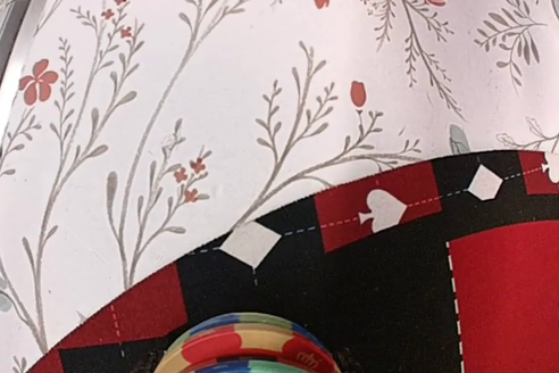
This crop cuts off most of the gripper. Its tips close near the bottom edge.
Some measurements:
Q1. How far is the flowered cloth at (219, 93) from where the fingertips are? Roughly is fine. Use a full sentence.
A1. The gap from the gripper tips to the flowered cloth at (219, 93) is around 8 cm.

